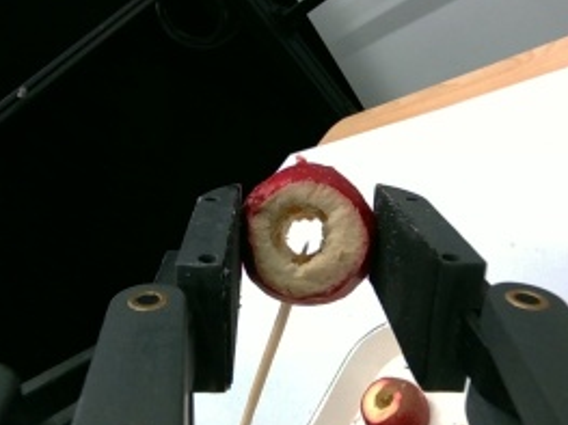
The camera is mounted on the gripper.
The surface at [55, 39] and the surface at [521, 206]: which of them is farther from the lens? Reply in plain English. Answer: The more distant is the surface at [55, 39].
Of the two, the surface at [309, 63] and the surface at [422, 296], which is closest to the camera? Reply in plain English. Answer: the surface at [422, 296]
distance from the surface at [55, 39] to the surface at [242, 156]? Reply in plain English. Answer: It comes to 0.587 m.
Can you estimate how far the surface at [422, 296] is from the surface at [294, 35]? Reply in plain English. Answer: About 1.381 m, straight-line.
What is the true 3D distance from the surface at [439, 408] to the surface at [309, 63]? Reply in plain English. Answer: It comes to 1.283 m.
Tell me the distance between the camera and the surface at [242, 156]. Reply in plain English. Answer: The depth is 1.408 m.
